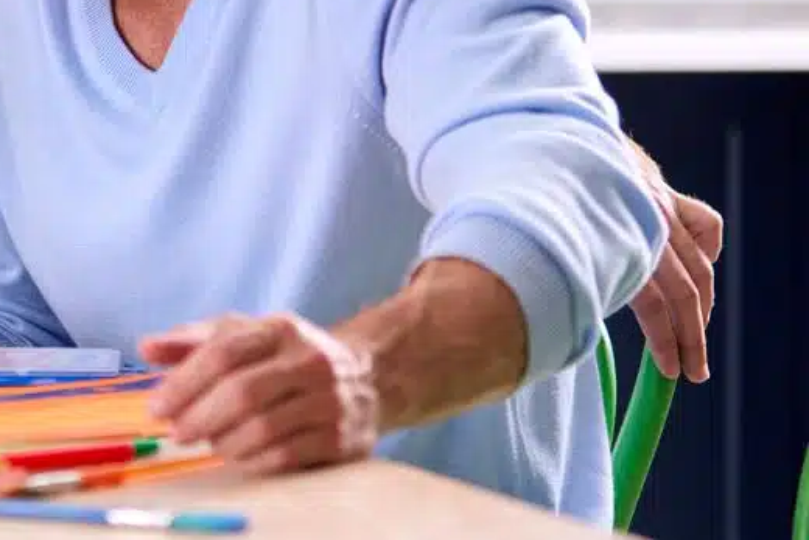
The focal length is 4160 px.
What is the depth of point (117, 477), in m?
1.766
